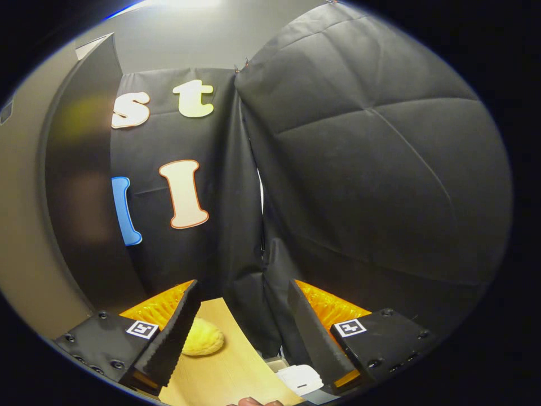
How far is point (x=278, y=294) from me, looking through this camera?
That's 75.4 cm.
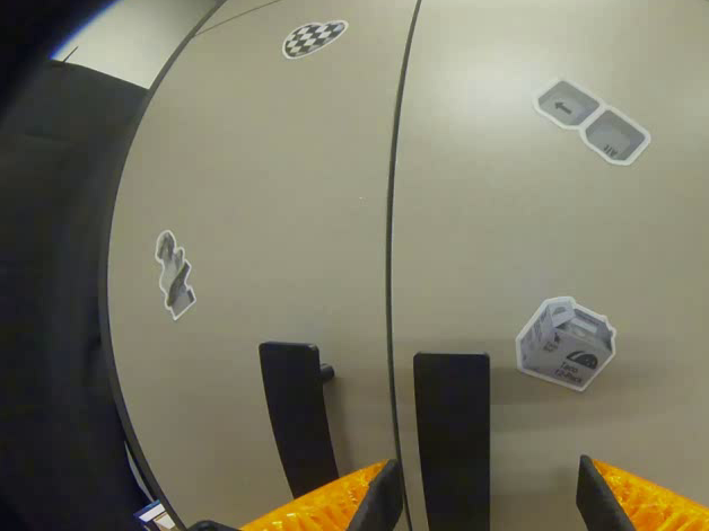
How far is point (x=335, y=414) from me, looking through this camera?
That's 17.0 cm.
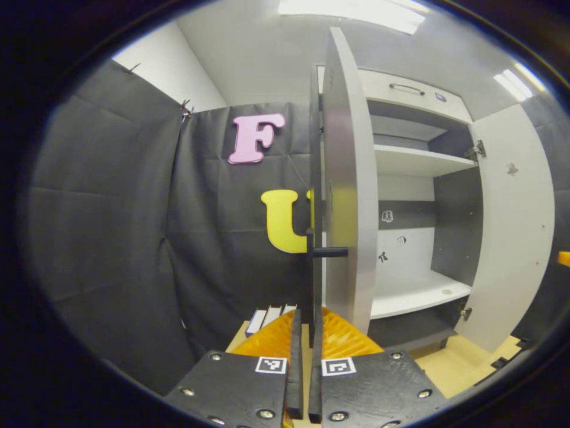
How far is point (x=219, y=182) from me, looking through this camera?
That's 43.5 cm.
